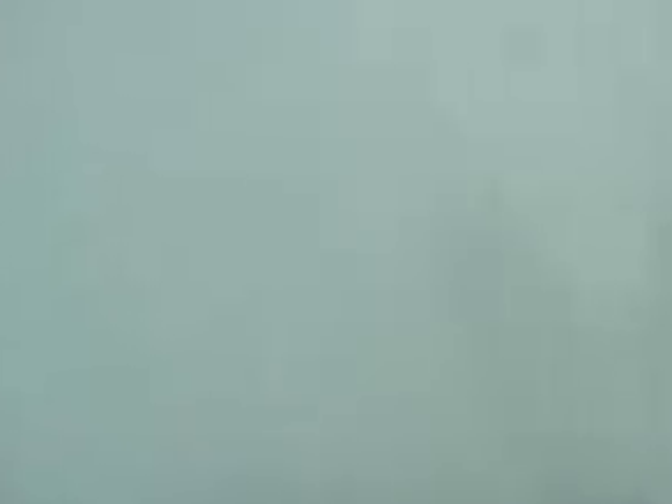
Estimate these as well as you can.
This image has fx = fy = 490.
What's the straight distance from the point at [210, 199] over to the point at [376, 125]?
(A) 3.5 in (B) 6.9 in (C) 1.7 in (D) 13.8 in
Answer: (B)
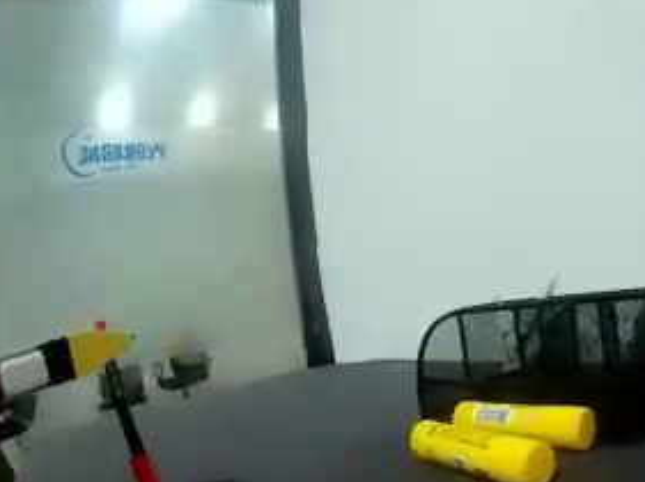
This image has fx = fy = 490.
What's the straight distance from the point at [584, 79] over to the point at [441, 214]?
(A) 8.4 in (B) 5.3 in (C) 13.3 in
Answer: (C)
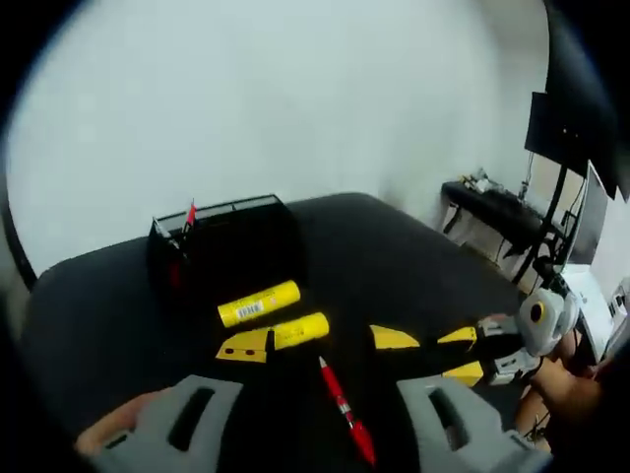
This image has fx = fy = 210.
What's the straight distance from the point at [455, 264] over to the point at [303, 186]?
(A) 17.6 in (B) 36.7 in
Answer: (A)
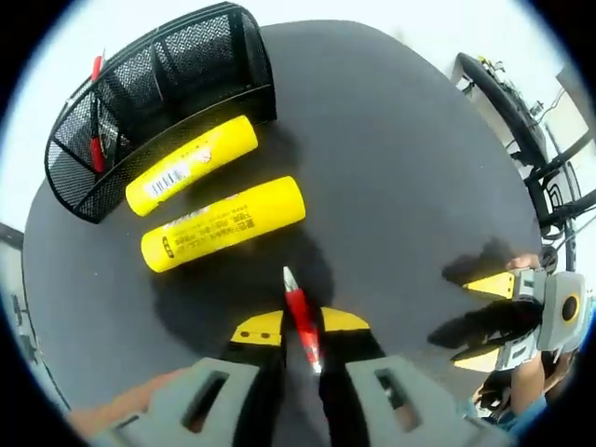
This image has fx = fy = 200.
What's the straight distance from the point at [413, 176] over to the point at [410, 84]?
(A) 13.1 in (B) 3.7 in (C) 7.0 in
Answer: (C)
